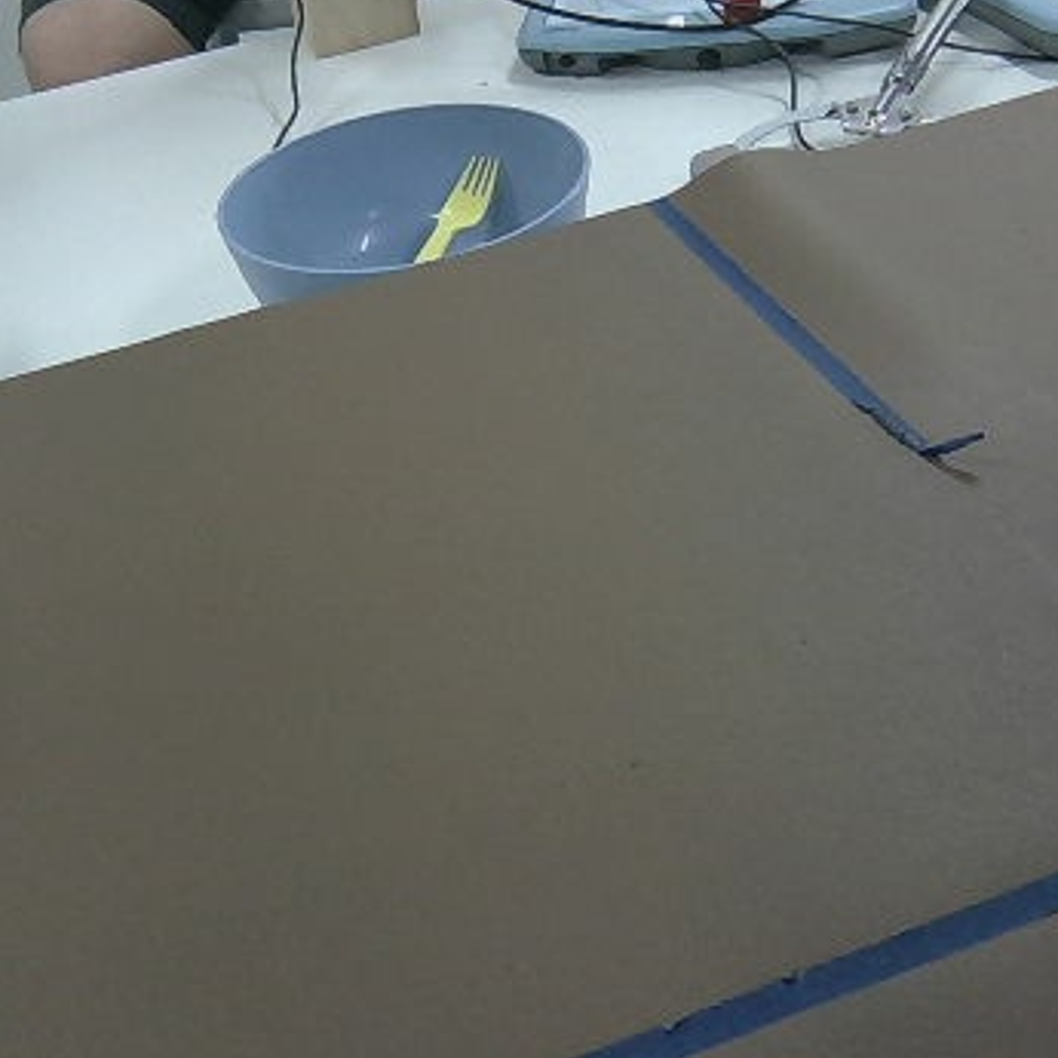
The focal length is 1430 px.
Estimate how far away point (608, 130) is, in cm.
97.8
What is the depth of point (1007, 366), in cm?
52.5
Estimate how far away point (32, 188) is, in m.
1.039
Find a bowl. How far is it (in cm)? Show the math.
Location: (335, 210)
Opposite edges: (224, 236), (579, 140)
Size in the image = sqrt((579 - 224)^2 + (236 - 140)^2) = 368 px
Real size: about 19.3 cm
Distance from the camera = focal length * real size / size in the image = 1430 * 19.3 / 368 = 75.0 cm
